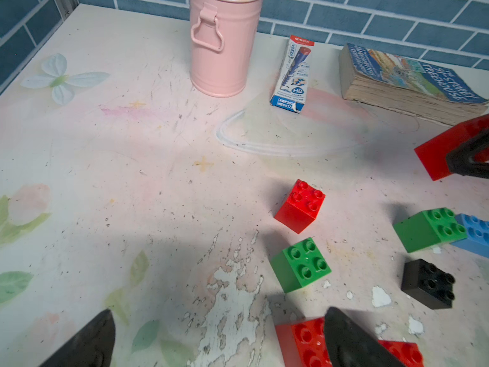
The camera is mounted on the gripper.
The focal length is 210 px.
Q: In the camera's view, which way would the pink pen cup at (223, 46) need to slide to line up with the black brick at (429, 283): right or left?
A: right
Q: If a wiper moved leftward across the whole photo, which would it pass later, the black brick at (429, 283) or the pink pen cup at (223, 46)?
A: the pink pen cup
